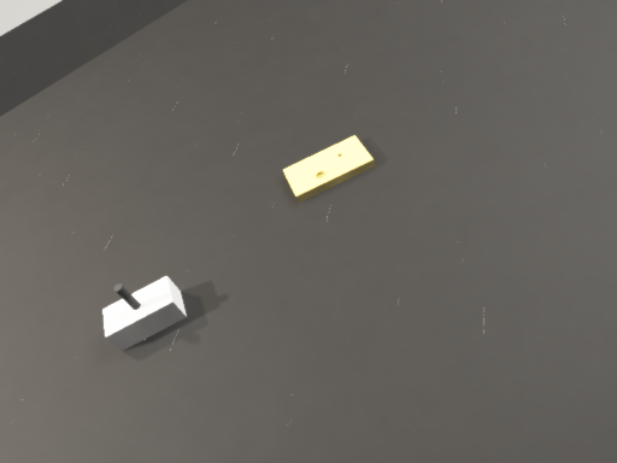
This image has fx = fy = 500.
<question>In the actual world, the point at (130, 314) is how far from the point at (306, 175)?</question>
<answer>214 millimeters</answer>
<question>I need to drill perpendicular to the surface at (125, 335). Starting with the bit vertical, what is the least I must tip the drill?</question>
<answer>90°</answer>
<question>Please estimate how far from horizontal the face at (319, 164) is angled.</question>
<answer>0°</answer>
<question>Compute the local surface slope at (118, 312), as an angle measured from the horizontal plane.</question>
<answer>0°</answer>
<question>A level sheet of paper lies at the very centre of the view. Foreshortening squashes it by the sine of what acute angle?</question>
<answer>44°</answer>
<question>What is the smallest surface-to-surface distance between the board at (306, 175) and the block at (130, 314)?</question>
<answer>143 millimeters</answer>
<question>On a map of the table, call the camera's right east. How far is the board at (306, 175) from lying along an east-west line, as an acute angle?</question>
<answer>19°</answer>
